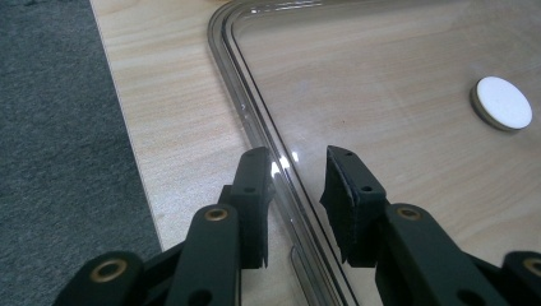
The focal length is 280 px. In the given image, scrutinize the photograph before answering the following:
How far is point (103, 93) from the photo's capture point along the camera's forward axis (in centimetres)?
80.8

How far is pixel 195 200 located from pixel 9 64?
1.023 metres

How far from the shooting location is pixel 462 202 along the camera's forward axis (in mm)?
130

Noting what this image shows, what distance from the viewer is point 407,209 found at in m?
0.066

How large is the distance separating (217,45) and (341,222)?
0.344ft

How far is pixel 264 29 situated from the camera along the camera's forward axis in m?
0.148

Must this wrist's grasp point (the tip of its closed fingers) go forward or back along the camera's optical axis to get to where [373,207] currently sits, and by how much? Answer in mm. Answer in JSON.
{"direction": "back", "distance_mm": 46}

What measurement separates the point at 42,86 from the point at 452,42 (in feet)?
3.213

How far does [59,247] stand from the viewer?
2.083 feet

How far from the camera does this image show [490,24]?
0.201m

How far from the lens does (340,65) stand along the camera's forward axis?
0.150 meters

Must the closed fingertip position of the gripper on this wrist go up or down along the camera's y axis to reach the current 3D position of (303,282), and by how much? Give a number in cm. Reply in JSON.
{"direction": "down", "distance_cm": 3.9}

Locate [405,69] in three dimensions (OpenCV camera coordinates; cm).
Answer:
(7.8, -4.9, 16.0)

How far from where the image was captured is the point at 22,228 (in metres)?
0.635

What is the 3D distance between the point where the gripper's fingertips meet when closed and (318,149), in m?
0.018

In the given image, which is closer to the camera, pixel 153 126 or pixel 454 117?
pixel 153 126

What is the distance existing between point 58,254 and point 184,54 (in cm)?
72.6

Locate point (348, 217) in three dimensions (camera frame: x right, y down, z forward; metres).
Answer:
(0.020, 0.017, 0.071)

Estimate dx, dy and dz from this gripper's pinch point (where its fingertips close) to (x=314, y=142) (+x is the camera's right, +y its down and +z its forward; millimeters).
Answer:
(10, -12, 13)

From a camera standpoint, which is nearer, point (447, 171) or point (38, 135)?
point (447, 171)

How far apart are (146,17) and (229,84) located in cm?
5.5

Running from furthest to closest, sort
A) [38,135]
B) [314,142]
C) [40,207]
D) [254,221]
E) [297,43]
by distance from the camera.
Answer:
1. [38,135]
2. [40,207]
3. [297,43]
4. [314,142]
5. [254,221]

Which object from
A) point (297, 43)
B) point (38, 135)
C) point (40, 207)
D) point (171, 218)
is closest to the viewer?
point (171, 218)

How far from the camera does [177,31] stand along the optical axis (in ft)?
0.445

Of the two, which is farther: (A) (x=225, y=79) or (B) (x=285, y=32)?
(B) (x=285, y=32)

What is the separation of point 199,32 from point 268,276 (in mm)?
117

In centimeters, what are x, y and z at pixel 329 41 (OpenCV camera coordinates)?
(3.3, -6.3, 15.6)
